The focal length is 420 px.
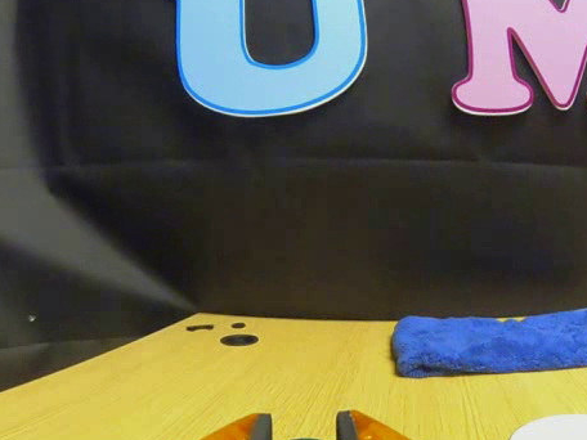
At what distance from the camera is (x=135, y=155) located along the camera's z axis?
24.66 inches

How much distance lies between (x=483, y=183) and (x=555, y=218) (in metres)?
0.134

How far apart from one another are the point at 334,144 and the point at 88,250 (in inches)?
18.29

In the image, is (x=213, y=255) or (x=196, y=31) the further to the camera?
(x=213, y=255)

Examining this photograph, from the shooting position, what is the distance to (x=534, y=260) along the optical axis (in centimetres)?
54.8

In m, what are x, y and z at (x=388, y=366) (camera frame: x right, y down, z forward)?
(0.116, 0.205, 0.465)

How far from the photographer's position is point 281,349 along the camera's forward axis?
1.792 feet

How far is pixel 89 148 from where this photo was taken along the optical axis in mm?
633

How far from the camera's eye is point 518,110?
50.4 centimetres

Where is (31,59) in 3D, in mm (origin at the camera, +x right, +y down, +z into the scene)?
(-486, -336, 587)

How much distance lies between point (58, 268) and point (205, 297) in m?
0.268

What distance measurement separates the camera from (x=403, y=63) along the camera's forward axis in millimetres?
533

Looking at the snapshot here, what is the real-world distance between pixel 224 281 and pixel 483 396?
0.465 metres

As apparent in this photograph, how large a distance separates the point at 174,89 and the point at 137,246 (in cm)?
31.0

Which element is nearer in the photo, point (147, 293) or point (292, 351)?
point (292, 351)

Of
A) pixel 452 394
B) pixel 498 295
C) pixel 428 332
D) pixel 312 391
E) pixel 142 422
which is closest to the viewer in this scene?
pixel 142 422

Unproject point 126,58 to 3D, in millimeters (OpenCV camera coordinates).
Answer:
(-276, -302, 586)

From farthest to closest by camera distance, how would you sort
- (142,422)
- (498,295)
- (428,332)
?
1. (498,295)
2. (428,332)
3. (142,422)

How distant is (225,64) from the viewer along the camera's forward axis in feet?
1.853

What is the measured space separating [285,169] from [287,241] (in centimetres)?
12.7

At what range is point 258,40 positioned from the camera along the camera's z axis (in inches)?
21.87

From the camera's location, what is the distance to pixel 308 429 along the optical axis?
30.8 centimetres

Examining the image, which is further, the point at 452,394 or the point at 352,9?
the point at 352,9
